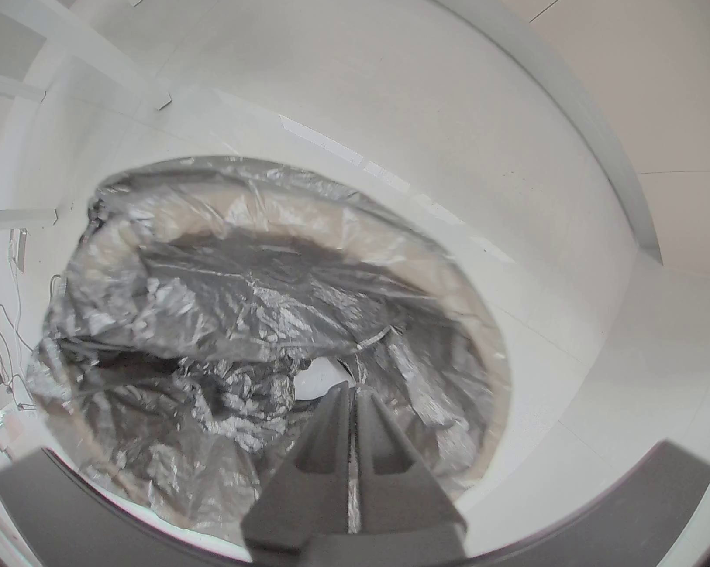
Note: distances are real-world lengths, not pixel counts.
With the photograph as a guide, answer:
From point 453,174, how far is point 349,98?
186 mm

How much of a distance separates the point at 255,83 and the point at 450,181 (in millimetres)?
318

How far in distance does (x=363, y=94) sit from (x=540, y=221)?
0.375 metres

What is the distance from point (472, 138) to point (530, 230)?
194 mm

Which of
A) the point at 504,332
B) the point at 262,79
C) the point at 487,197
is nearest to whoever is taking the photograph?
the point at 262,79

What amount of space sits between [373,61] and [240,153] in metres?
0.237

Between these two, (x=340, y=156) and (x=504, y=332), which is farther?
(x=504, y=332)

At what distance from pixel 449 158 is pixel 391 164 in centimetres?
9.3

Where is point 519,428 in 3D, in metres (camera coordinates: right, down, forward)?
(0.459, 0.408, 0.486)

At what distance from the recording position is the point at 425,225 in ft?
1.021

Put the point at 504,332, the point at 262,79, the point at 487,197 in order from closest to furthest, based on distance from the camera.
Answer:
the point at 262,79, the point at 487,197, the point at 504,332

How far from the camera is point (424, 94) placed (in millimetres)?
265

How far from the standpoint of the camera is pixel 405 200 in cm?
29.9

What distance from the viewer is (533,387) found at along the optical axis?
45.5 centimetres

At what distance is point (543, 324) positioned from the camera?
406mm

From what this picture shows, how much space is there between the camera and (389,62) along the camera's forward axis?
0.246 meters

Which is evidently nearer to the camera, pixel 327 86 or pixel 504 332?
pixel 327 86

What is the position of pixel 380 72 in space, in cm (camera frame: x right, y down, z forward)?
(4.0, -30.5, 24.9)

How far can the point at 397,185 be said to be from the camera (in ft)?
0.961

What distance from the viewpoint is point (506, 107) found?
0.283 metres

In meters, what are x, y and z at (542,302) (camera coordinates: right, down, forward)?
(0.385, 0.043, 0.388)

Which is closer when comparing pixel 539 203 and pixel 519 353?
pixel 539 203

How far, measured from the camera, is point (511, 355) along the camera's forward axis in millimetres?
407
